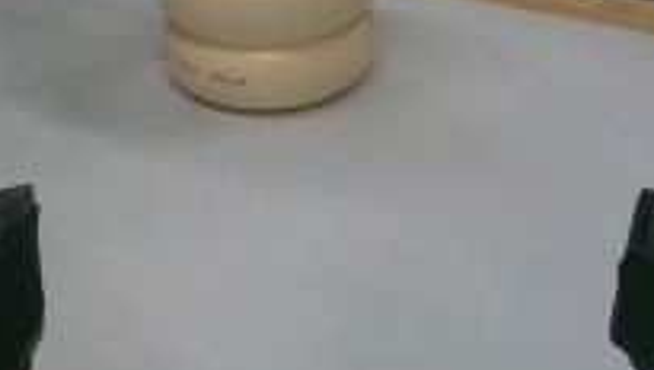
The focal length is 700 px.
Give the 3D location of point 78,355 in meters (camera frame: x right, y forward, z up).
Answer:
(-0.075, 0.202, -0.051)

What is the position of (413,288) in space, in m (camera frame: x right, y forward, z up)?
(0.027, 0.228, -0.034)

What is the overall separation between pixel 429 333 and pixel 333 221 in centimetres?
5.8

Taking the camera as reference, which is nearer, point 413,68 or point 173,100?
point 173,100

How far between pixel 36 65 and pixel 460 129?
0.216 metres

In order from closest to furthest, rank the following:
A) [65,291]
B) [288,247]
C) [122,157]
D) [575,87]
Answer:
[65,291], [288,247], [122,157], [575,87]

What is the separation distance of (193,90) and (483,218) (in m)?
0.140

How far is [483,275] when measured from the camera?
0.765ft

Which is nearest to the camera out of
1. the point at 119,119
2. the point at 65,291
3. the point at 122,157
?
the point at 65,291

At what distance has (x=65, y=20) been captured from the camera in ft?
1.286

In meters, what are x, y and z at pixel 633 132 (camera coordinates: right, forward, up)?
(0.126, 0.301, 0.022)

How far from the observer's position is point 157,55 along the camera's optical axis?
1.174ft

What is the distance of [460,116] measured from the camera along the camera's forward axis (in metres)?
0.312

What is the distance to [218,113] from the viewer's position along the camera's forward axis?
12.29 inches

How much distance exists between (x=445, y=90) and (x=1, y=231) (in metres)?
0.273

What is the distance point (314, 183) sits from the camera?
271 mm

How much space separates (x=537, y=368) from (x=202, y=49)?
18.3cm

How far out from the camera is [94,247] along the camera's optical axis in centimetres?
24.0

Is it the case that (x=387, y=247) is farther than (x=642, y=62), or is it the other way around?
(x=642, y=62)

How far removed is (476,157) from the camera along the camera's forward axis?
28.7cm

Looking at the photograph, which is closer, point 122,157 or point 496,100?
point 122,157

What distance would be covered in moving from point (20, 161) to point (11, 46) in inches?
4.65

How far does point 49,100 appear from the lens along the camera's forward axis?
320mm
